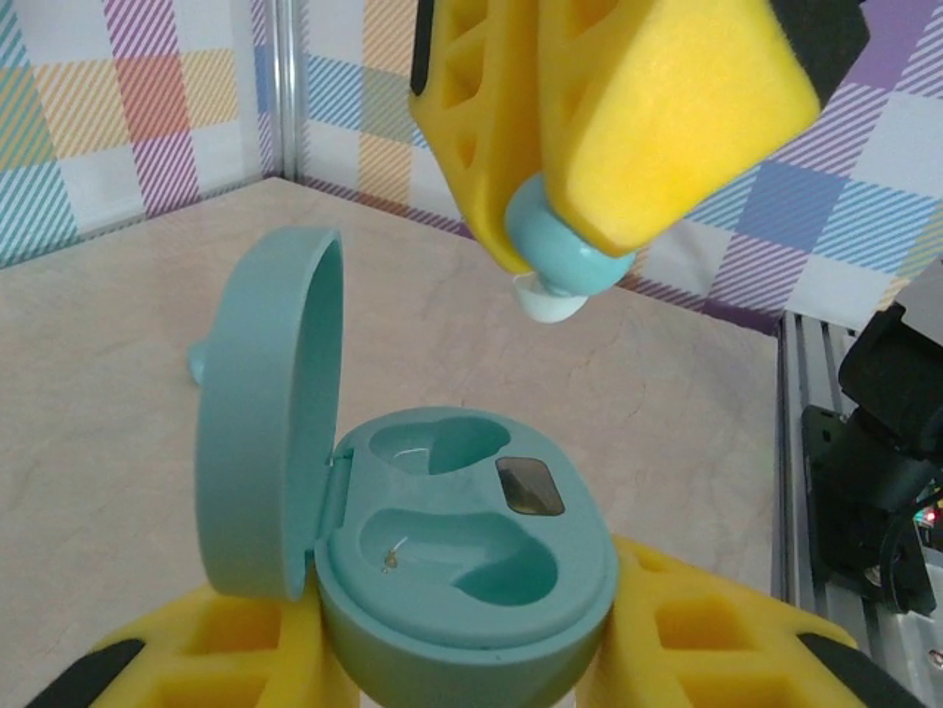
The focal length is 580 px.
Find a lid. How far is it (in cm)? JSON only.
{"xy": [267, 424], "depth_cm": 4.9}
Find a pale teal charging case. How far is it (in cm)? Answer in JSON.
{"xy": [450, 530], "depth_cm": 7.8}
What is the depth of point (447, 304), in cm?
60.5
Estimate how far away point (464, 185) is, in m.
0.09
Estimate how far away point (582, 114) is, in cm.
7.0
